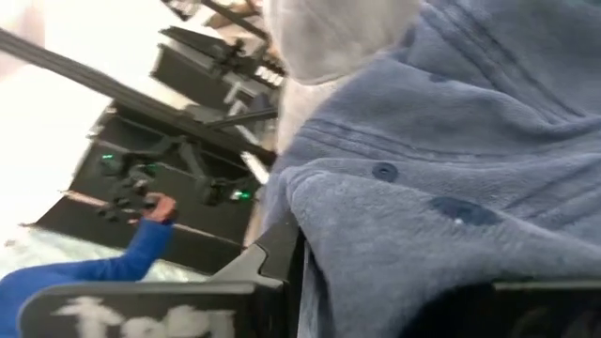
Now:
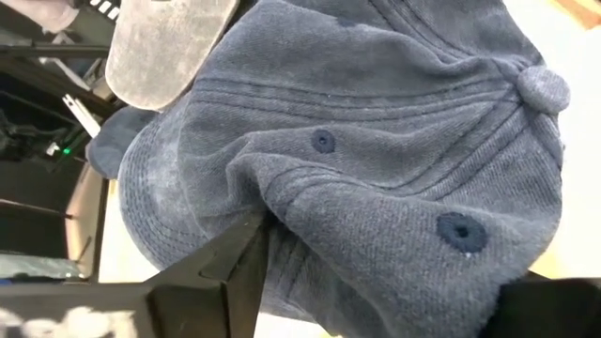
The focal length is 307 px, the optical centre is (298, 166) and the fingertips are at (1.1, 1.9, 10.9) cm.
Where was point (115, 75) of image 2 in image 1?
[281, 130]
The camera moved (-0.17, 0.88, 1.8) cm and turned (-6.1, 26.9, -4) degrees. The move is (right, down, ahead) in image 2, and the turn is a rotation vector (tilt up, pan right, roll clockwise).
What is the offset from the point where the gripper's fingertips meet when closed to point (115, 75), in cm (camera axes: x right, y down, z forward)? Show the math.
Match in image 1: (281, 130)
Lens distortion: small
Without the rotation = (281, 130) rotated by (6.1, -26.9, 4) degrees = (123, 80)
Parallax in x = 123 - 115 = 8 px, too small to triangulate
Depth: about 22.6 cm
Right of the camera: about -13.7 cm
Down from the camera: about -6.8 cm
From the fingertips = (right, down, depth) - fingertips = (-13.7, -6.8, 22.6) - (1.1, 1.9, 10.9) = (-14.8, -8.7, 11.7) cm
Is that point where the fingertips would close? no
